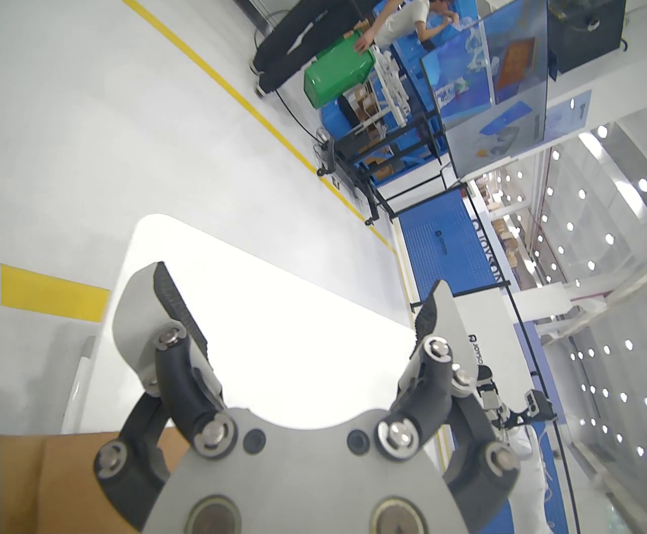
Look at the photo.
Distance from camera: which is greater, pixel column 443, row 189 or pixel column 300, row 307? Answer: Pixel column 443, row 189.
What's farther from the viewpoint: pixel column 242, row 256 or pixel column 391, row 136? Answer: Pixel column 391, row 136.
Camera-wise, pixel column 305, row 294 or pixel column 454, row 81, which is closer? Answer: Pixel column 305, row 294.
